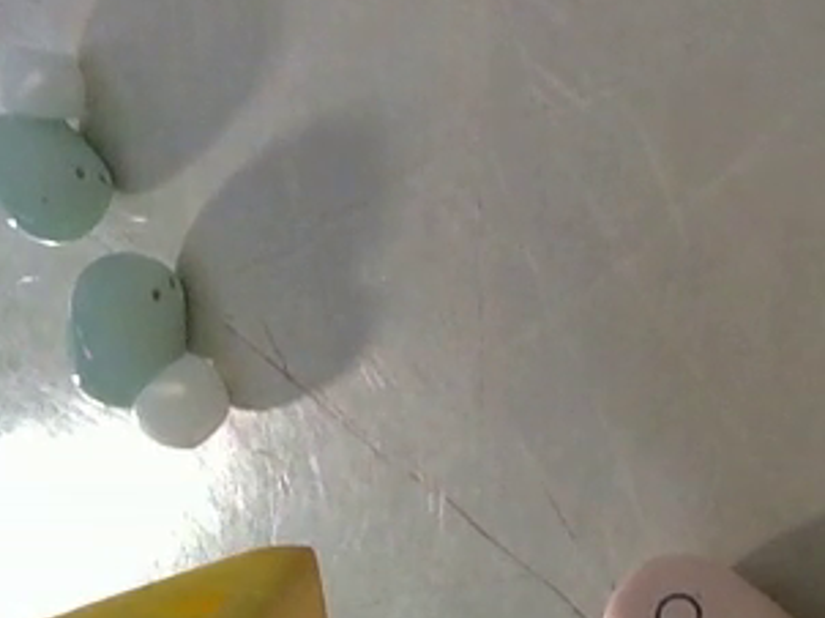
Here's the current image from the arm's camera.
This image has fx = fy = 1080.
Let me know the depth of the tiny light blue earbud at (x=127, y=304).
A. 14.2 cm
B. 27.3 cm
A
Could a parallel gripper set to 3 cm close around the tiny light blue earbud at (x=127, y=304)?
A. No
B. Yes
B
